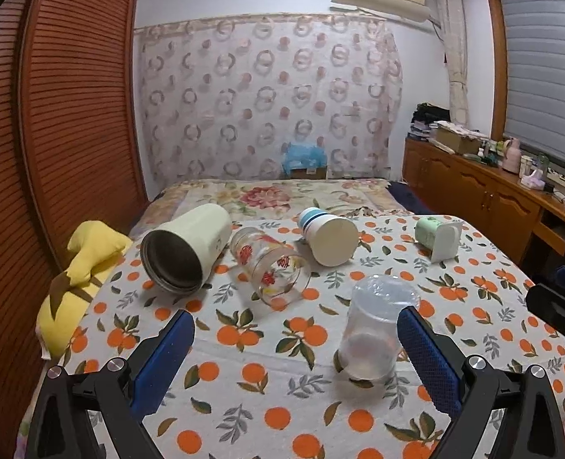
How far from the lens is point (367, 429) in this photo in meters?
0.145

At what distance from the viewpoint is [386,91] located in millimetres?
1866

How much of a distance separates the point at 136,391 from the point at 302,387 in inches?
6.66

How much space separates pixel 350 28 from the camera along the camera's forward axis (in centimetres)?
161.5

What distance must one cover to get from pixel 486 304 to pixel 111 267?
745 millimetres

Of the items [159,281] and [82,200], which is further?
[82,200]

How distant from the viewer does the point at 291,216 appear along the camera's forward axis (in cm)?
112.8

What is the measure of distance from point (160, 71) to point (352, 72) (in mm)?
1658

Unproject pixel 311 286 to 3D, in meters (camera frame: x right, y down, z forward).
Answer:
(0.035, 0.071, 0.310)

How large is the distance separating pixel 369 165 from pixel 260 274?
218.9 cm

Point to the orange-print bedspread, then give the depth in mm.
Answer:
(255, 403), 174 mm

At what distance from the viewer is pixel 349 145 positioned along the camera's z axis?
2116 mm

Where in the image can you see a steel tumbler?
(185, 247)

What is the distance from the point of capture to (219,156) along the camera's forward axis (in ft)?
6.962

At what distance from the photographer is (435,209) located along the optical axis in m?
1.764

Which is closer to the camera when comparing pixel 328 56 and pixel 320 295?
pixel 320 295

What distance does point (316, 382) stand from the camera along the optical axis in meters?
0.191

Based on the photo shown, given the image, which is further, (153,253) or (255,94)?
(255,94)

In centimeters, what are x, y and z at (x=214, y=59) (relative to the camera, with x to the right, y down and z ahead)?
(-58.9, -142.5, 171.1)

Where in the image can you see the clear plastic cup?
(373, 329)
